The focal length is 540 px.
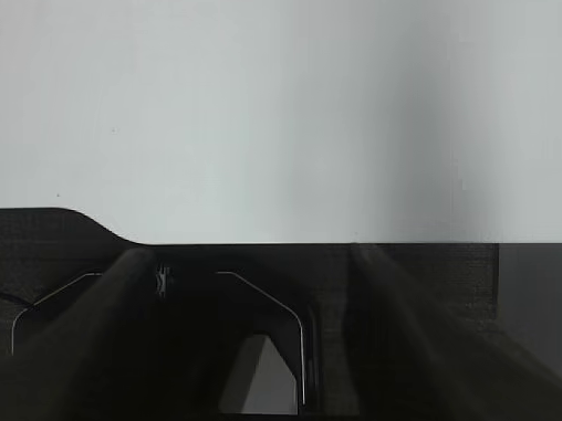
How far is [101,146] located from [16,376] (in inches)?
11.25

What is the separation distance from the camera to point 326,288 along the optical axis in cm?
113.9

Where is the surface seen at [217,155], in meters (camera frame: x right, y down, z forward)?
(-0.040, -0.034, 0.334)

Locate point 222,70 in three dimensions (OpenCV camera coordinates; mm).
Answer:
(-36, -87, 332)

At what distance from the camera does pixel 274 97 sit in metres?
0.330

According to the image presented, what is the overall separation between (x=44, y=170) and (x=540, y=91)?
0.306m

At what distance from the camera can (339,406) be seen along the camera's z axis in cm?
115.2

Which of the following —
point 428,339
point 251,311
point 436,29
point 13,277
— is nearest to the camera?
point 428,339

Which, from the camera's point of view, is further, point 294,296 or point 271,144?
point 294,296

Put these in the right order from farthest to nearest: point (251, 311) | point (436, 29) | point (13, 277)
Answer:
1. point (13, 277)
2. point (251, 311)
3. point (436, 29)

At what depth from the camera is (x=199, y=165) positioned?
335mm

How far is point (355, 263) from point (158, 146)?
250 mm

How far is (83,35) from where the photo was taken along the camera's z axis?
338 mm

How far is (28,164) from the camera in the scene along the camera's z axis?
34.6 centimetres

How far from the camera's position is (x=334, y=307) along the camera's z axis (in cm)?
114.1

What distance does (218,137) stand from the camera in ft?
1.095

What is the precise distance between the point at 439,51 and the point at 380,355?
0.264m

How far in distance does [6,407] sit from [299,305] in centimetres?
102.2

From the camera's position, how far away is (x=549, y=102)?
0.318 metres

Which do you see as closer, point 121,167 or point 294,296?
point 121,167

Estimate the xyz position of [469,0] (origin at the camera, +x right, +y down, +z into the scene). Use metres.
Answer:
(0.110, -0.123, 0.318)

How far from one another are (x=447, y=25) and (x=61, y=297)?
106.1 centimetres
